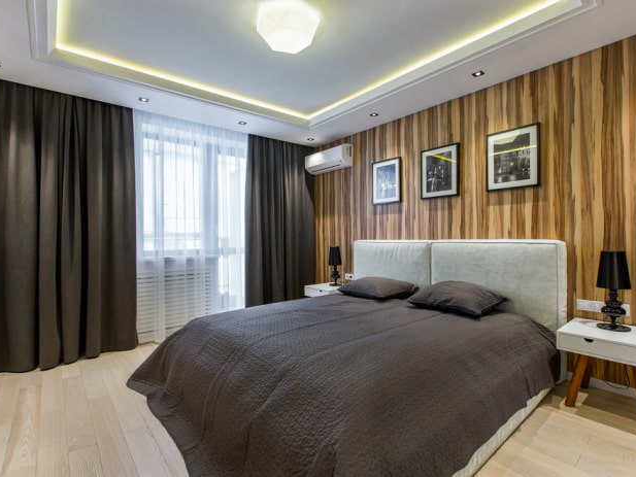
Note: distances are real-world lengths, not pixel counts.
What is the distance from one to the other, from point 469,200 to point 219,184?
2919 mm

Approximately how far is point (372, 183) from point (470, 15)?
2.06 meters

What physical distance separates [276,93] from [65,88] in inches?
74.5

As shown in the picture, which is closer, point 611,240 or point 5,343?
point 611,240

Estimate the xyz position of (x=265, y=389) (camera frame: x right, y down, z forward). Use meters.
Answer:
(-0.23, 0.67, 1.44)

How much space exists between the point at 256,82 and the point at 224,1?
1111 millimetres

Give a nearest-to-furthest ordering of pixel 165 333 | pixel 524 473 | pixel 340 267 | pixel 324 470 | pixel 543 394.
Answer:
pixel 324 470
pixel 524 473
pixel 543 394
pixel 165 333
pixel 340 267

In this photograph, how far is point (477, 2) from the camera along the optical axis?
2.04 meters

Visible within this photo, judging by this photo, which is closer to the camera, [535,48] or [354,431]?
[354,431]

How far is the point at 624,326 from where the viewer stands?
2.08m

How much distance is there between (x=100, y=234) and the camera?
324cm

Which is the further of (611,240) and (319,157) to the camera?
(319,157)

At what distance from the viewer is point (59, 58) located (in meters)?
2.50

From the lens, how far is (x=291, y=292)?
4.63m

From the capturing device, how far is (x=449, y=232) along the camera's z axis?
3.23 meters

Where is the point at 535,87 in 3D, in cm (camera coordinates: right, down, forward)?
(180, -125, 260)

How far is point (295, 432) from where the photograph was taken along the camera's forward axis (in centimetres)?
119

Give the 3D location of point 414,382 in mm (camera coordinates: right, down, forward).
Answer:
(424, 629, 1392)

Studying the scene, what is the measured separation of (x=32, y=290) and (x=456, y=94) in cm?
428

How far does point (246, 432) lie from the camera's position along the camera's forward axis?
136 centimetres

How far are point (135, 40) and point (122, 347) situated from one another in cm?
283

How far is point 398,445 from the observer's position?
44.5 inches

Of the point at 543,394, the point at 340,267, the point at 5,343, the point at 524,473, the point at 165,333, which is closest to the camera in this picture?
the point at 524,473
